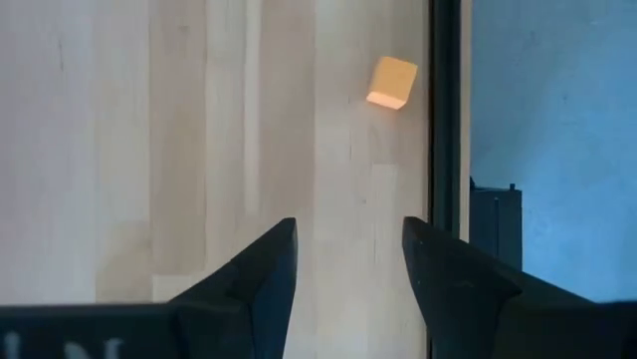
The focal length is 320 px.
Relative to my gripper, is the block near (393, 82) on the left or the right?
right
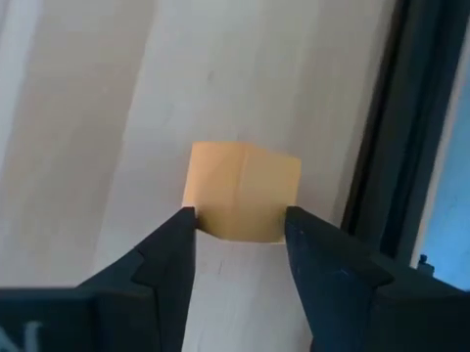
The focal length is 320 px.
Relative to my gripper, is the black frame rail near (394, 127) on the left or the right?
right
